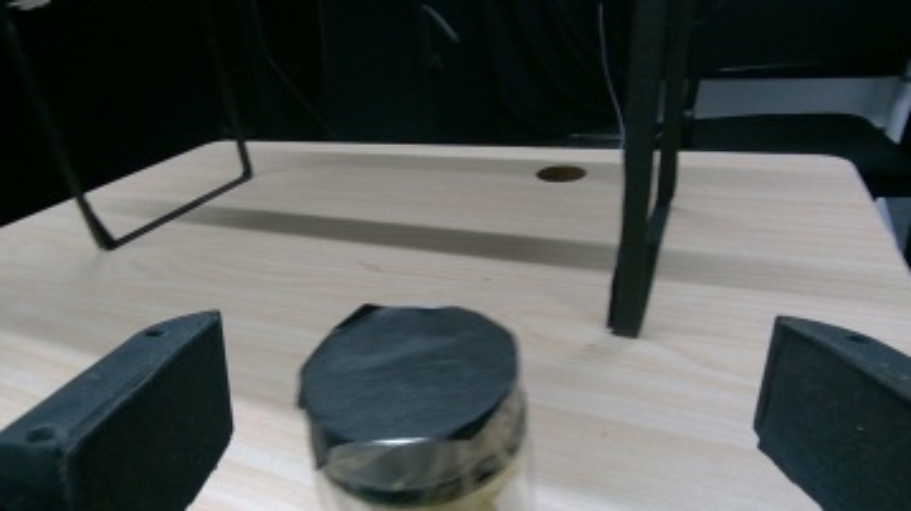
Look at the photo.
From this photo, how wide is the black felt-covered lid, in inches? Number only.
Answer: 2
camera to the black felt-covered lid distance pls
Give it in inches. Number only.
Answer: 5
